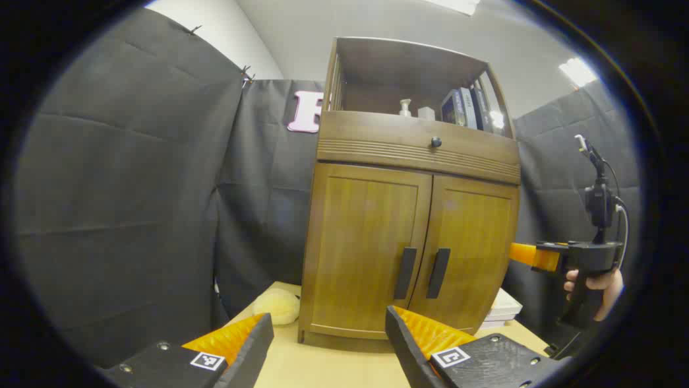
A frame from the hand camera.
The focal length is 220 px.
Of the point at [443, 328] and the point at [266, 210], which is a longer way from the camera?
the point at [266, 210]
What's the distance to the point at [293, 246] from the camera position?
around 74.9 cm
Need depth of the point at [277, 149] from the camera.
around 78.0 cm
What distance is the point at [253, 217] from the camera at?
around 74.9 cm
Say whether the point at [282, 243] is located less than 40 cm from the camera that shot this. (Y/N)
N
